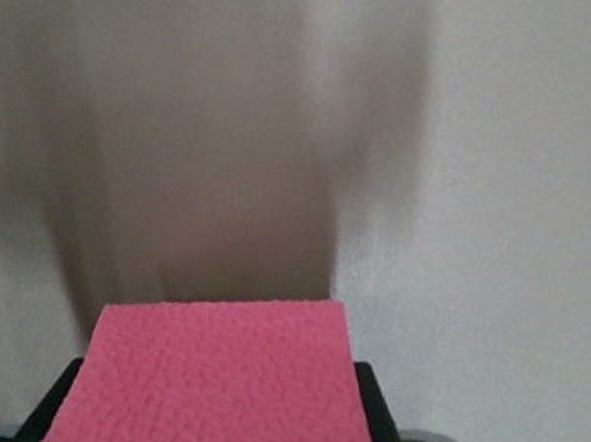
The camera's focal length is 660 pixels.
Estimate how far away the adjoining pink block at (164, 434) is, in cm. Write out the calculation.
True size ≈ 5.6 cm
Endpoints: (48, 434), (368, 434)
Size in pixels = 368 − 48 = 320 px
Depth = focal length × true size / size in pixels = 660 × 5.6 / 320 = 11.5 cm
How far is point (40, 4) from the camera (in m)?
0.148
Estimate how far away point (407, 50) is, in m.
0.156
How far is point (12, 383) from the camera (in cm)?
18.2
